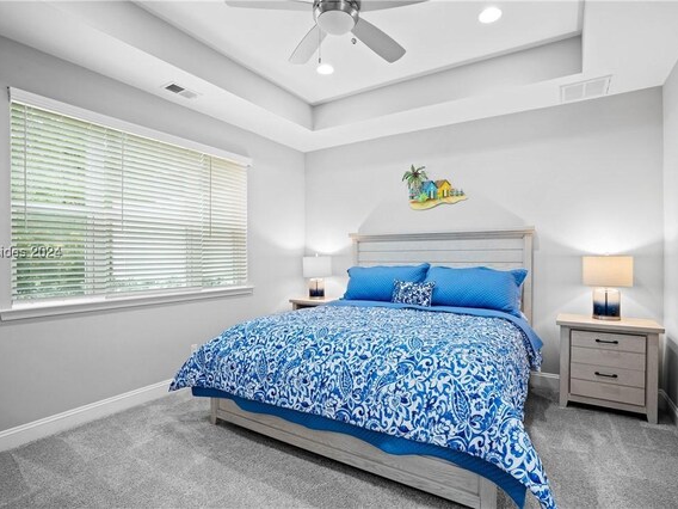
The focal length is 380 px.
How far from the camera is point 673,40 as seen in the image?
2299 millimetres

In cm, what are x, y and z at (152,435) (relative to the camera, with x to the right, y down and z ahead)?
(-121, 118, 249)

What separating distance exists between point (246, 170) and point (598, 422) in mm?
3800

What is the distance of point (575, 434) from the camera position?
2.39m

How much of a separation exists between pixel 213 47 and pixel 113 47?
74 cm

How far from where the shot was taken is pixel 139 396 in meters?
3.05

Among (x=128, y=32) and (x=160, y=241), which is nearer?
(x=128, y=32)

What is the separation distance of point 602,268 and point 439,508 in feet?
7.28

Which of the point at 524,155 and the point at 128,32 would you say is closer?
the point at 128,32

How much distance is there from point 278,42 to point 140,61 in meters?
1.00

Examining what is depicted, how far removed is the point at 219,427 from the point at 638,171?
3.80m

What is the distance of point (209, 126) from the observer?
3.68 meters

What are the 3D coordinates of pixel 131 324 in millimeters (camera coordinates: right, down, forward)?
(-1644, 556, 3048)

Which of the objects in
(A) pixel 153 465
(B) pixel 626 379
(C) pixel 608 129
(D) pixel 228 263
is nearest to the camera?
(A) pixel 153 465

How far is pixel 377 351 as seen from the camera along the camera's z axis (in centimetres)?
193

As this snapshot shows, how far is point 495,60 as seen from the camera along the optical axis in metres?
3.08

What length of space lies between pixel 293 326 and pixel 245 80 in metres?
2.23

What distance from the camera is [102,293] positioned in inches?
114

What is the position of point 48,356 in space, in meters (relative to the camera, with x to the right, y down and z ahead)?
(-1.93, 0.68, 2.57)

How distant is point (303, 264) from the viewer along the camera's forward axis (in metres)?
4.50

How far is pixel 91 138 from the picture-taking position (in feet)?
9.26

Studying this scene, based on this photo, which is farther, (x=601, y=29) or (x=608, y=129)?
(x=608, y=129)

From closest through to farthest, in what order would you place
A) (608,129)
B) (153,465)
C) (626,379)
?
(153,465) < (626,379) < (608,129)
